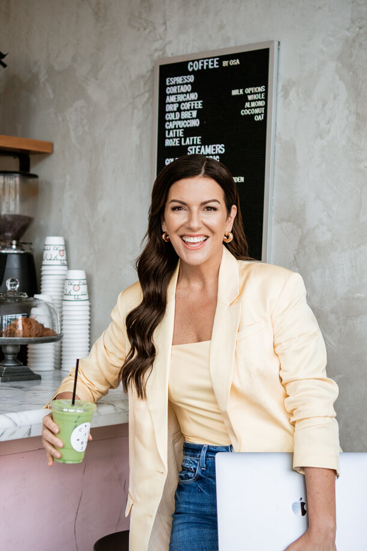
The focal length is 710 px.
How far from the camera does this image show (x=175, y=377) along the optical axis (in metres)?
1.79

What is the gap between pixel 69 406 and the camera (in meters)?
1.65

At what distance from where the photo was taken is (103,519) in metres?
2.41

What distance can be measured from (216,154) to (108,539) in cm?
130

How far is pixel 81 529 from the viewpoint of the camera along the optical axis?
92.0 inches

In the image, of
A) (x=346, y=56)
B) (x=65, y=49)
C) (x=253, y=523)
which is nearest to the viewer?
(x=253, y=523)

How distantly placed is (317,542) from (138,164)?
1.67 metres

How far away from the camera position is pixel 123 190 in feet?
9.21

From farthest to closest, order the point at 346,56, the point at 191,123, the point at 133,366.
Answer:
the point at 191,123 → the point at 346,56 → the point at 133,366

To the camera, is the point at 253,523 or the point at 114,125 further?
the point at 114,125

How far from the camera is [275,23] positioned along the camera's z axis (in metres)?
2.34

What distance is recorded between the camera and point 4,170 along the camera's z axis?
3.15 meters

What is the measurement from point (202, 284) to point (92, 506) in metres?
0.96

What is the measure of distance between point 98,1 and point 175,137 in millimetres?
729

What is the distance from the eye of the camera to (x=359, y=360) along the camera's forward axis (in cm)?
211

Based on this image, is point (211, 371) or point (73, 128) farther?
point (73, 128)

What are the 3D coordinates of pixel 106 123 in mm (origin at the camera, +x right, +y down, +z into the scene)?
(-305, -604, 2866)

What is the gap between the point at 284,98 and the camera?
7.56 feet

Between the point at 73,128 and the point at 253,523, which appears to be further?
the point at 73,128

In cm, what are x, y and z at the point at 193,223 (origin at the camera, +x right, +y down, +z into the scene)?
(3, -13, 179)

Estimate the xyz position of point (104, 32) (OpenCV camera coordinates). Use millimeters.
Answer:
(-314, -966, 2866)

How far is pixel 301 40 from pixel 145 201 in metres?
0.83

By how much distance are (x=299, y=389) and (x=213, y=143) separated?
115cm
